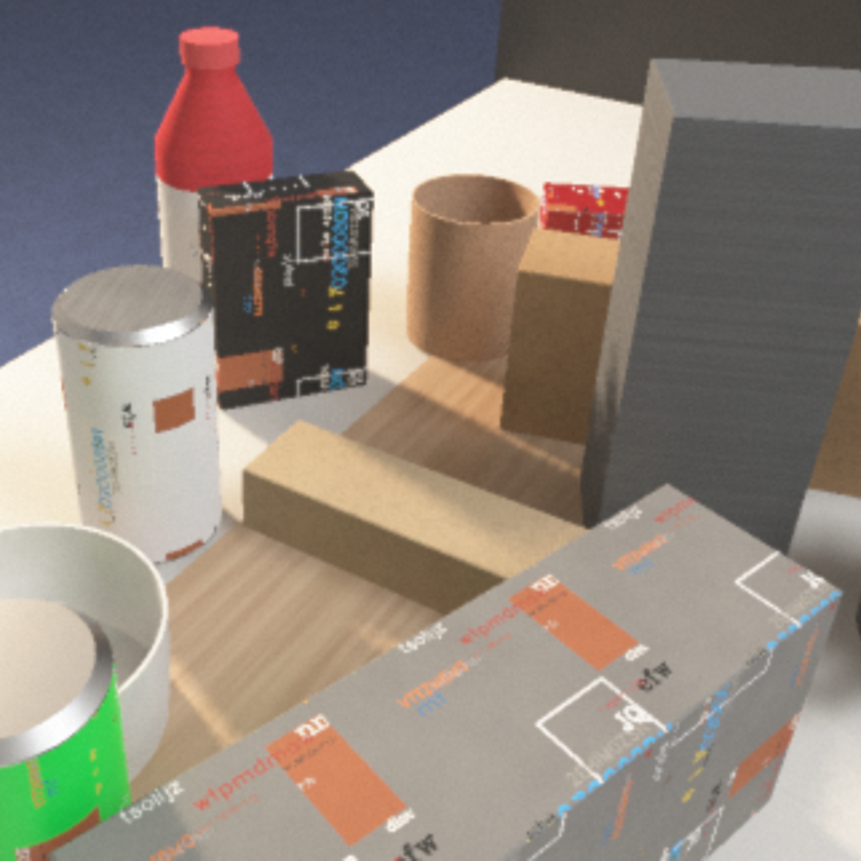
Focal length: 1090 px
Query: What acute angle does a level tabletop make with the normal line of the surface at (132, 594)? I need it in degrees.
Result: 2
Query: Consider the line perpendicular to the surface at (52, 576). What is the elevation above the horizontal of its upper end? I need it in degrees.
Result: 3
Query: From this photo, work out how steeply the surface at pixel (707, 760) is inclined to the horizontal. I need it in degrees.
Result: 90
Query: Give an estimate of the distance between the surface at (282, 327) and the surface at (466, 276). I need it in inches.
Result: 4.3
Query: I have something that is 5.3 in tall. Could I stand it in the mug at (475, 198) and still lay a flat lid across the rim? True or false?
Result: false
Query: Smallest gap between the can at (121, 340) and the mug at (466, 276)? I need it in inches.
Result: 6.9
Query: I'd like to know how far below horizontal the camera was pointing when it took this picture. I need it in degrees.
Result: 35
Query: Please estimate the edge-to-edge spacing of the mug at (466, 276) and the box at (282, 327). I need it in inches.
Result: 1.6
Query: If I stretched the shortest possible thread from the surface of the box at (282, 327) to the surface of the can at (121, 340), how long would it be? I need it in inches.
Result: 2.5
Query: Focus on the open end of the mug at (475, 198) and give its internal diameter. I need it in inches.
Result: 2.8
